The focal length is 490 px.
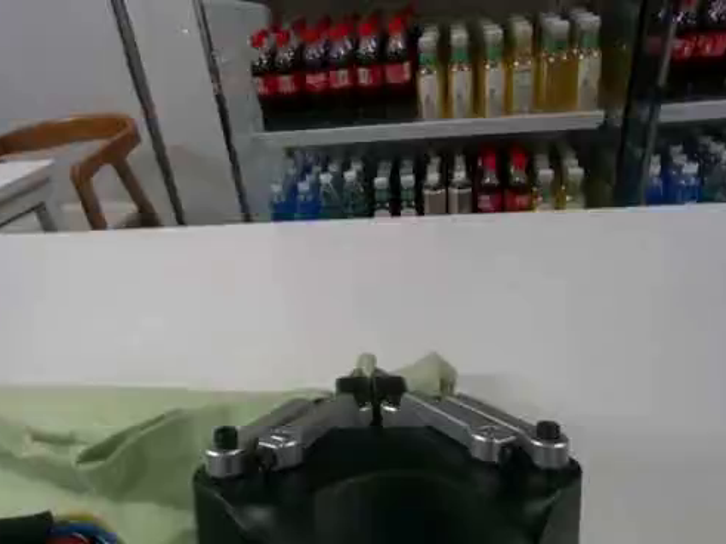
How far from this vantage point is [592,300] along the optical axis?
41.3 cm

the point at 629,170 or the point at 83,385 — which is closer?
the point at 83,385

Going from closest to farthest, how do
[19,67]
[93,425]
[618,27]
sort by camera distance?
[93,425] → [618,27] → [19,67]

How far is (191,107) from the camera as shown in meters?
1.922

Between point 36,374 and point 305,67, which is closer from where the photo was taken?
point 36,374

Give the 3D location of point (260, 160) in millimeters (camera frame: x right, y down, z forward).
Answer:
(-287, -313, 1379)

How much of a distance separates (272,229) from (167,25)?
5.111 feet

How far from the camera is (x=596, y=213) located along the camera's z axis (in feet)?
1.813

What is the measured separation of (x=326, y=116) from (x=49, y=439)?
1.112m

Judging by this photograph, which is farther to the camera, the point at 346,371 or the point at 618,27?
the point at 618,27

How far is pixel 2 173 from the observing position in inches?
40.70

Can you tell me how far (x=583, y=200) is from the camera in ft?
4.206

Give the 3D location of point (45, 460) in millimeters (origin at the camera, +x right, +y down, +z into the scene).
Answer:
(-210, 124, 316)

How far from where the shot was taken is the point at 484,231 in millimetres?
545

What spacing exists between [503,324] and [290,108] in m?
1.080

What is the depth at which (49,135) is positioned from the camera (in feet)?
5.556

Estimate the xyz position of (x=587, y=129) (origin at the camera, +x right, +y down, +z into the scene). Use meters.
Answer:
(0.610, -0.386, 1.333)

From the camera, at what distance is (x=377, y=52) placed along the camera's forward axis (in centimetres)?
120.2

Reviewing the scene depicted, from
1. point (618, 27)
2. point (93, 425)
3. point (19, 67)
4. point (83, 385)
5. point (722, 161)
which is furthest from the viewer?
point (19, 67)

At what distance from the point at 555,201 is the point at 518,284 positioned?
0.949 meters

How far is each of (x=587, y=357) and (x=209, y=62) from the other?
1103 millimetres

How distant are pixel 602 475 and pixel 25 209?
3.858ft

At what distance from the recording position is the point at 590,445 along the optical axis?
0.290m
